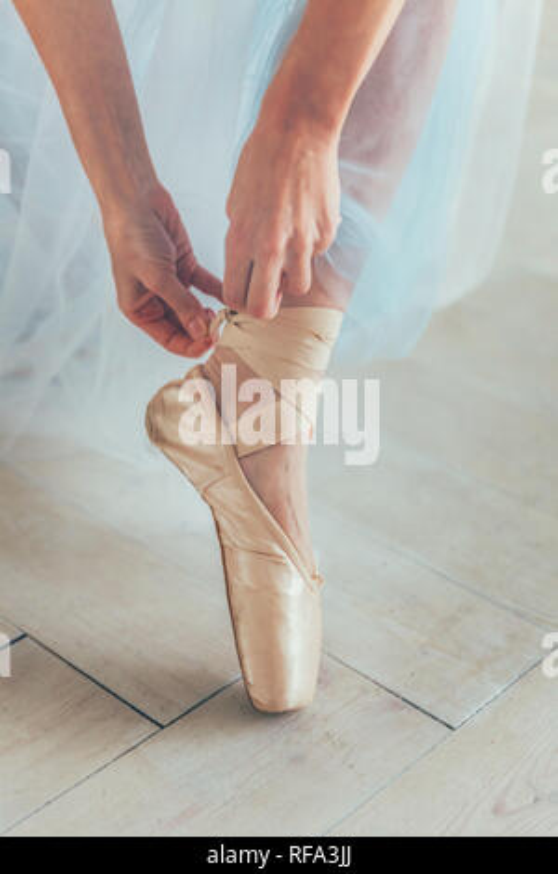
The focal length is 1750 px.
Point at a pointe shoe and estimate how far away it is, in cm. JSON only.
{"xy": [244, 516], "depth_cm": 124.4}
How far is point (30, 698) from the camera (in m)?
1.238
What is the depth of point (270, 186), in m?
1.147
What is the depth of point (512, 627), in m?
1.354
